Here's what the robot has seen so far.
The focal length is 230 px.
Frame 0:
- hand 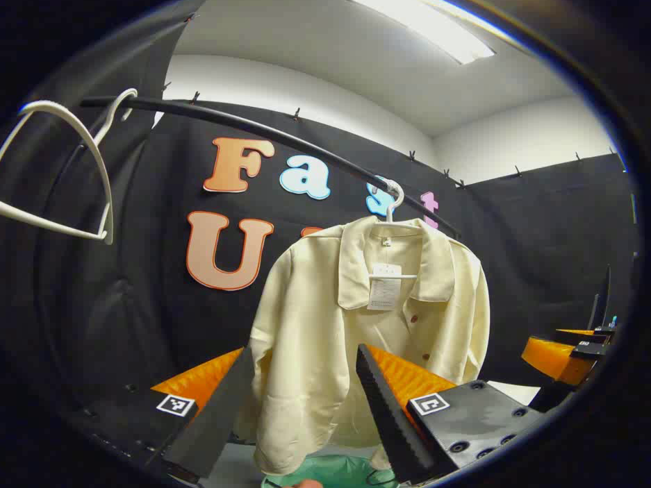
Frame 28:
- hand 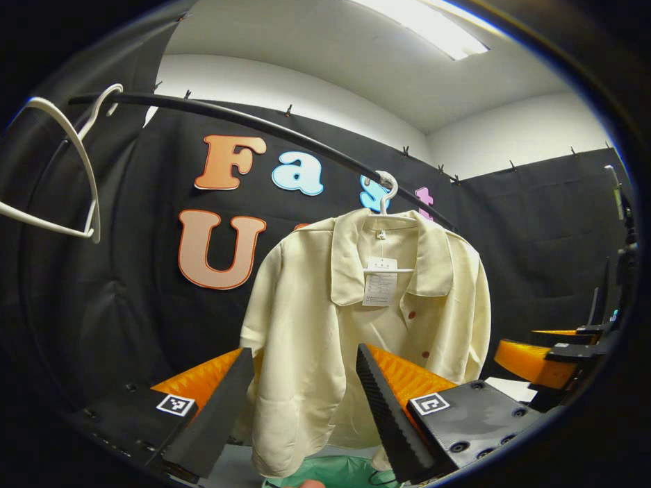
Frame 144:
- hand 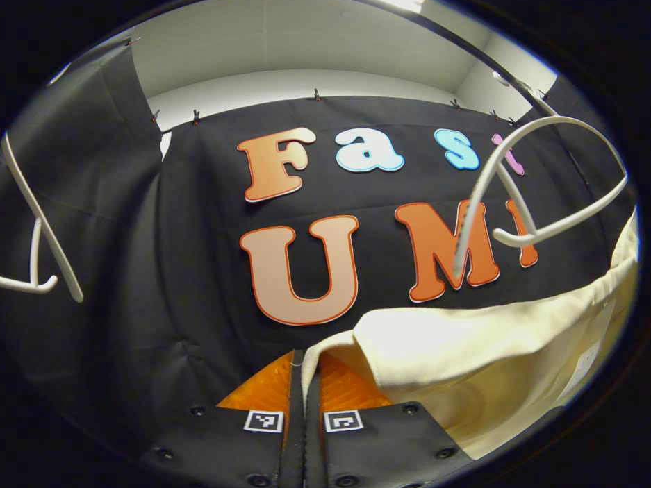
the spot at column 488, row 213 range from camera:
59 cm
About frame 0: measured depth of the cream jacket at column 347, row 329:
34 cm
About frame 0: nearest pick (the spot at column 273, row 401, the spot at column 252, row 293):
the spot at column 273, row 401
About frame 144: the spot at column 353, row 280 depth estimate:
55 cm
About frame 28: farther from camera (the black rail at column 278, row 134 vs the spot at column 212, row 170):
the spot at column 212, row 170
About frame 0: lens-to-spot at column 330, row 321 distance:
32 cm
